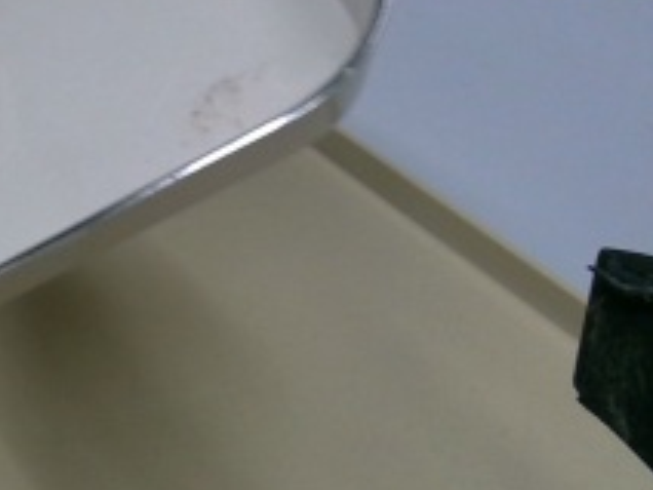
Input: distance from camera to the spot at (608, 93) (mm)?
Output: Close to 336 mm.
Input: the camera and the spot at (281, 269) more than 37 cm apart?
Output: no
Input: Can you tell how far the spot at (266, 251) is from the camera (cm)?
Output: About 25.2 cm from the camera.
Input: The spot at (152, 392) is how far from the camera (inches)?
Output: Close to 8.2 in.
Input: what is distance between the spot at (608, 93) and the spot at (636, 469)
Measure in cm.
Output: They're about 18.7 cm apart.
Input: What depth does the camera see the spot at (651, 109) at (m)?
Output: It's roughly 0.331 m from the lens.
